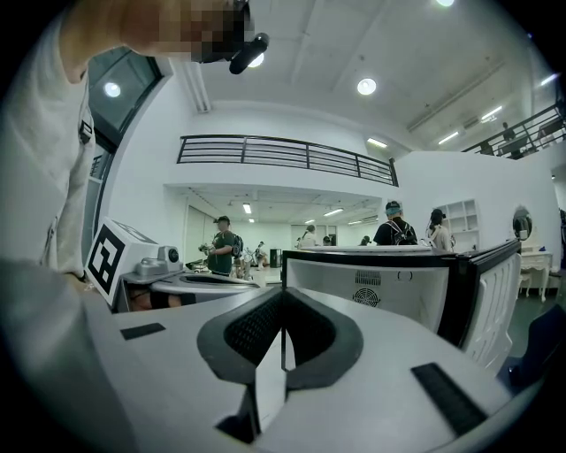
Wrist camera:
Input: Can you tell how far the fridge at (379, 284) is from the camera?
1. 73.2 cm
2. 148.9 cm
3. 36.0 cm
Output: 3.
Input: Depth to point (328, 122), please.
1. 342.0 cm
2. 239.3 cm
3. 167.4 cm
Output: 1.
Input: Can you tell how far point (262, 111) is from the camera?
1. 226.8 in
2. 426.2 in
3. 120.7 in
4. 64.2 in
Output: 3.
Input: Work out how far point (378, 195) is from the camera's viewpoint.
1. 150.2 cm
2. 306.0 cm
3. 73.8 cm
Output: 2.
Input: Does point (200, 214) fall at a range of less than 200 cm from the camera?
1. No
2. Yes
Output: 1.
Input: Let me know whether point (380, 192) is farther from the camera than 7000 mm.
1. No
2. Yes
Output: 1.
